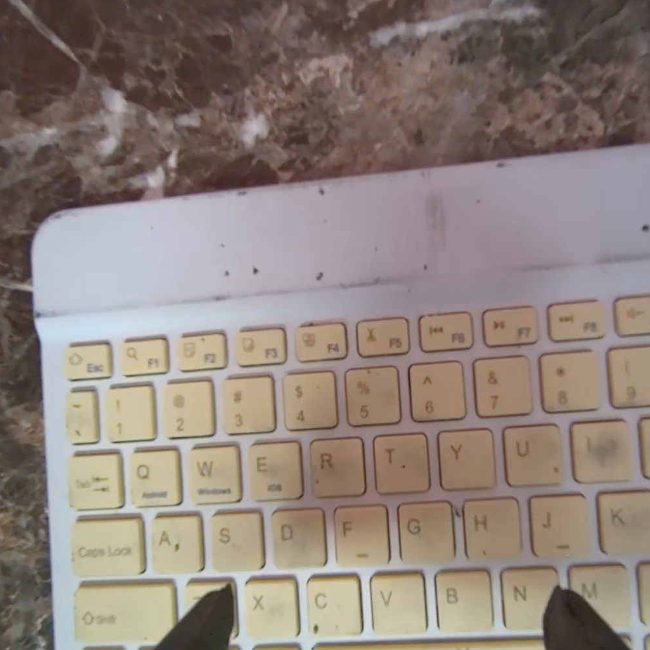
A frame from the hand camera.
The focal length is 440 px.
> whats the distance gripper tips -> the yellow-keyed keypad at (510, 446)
I'd put it at 48 millimeters.
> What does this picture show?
It shows part of a worn white keyboard with yellowed keys on a brown marbled surface, with dark gripper tips at the bottom edge.
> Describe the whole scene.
A pale keyboard with yellowish keys lies on a brown stone-patterned surface with lighter veins. The keyboard has dark specks and scuff marks, especially along the blank strip above its keys. Two dark tips, apart from each other, reach in from the bottom of the view.
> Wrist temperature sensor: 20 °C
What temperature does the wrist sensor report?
The wrist sensor reports 20 °C.
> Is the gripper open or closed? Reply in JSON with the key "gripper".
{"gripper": "open"}
